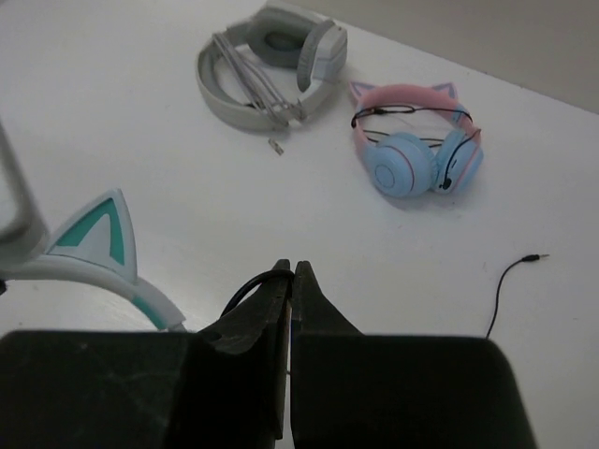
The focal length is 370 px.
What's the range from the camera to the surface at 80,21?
roughly 60.4 cm
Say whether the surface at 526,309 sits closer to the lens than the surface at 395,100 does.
yes
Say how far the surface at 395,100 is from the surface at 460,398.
roughly 58.5 cm
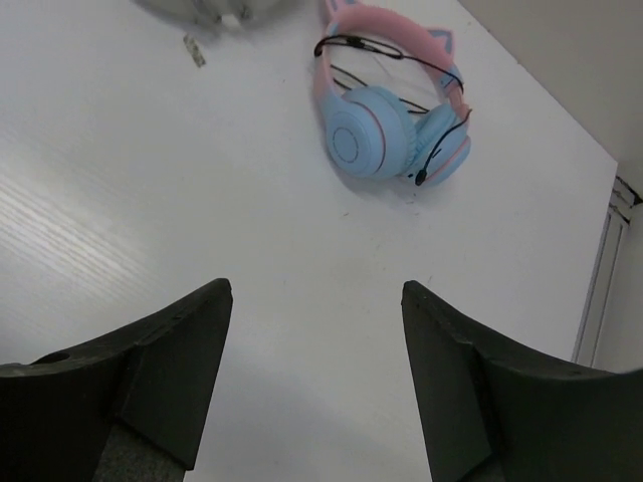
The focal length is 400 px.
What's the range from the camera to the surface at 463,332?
roughly 9.2 cm
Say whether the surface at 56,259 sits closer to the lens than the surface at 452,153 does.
yes
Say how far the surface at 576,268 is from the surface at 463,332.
roughly 52.9 cm
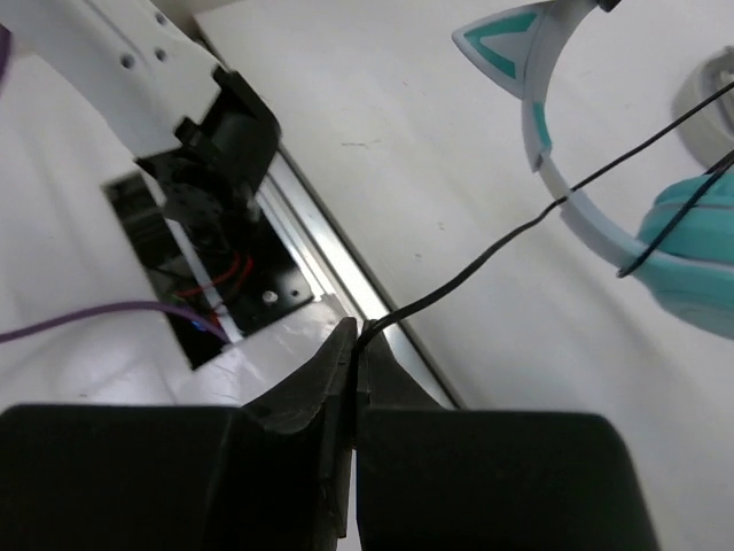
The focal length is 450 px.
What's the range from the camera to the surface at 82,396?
roughly 33.8 cm
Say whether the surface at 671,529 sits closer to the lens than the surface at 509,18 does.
no
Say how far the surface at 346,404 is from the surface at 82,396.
roughly 34.2 cm
